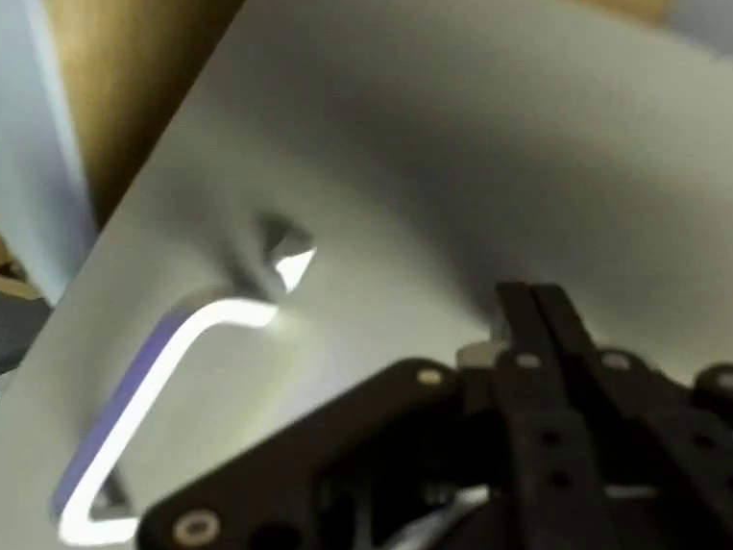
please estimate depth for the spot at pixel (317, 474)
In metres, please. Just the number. 0.095
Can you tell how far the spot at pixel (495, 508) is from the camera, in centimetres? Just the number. 9.1
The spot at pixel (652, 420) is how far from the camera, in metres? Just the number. 0.098
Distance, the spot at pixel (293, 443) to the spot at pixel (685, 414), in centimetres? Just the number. 5.6
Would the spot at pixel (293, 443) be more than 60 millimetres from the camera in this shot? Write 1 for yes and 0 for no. 1
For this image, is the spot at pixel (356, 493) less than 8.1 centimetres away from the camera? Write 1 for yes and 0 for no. 0
